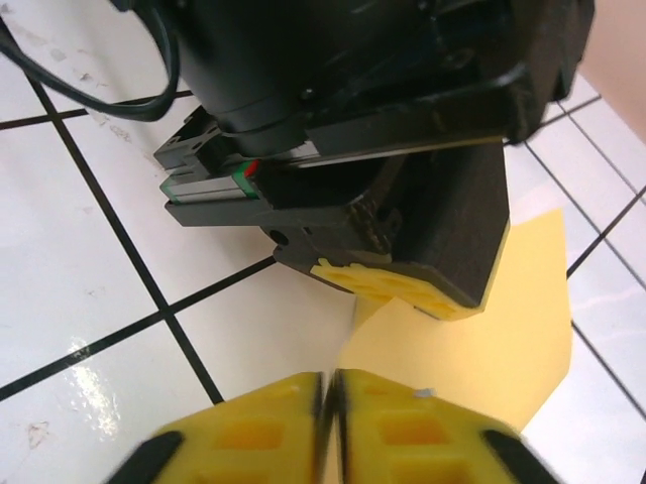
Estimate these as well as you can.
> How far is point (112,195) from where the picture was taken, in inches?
6.5
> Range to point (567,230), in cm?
28.8
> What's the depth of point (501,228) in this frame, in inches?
4.6
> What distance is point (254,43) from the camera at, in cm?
6.2
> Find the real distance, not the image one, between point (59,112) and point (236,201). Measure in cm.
13.2
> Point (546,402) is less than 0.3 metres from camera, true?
Yes
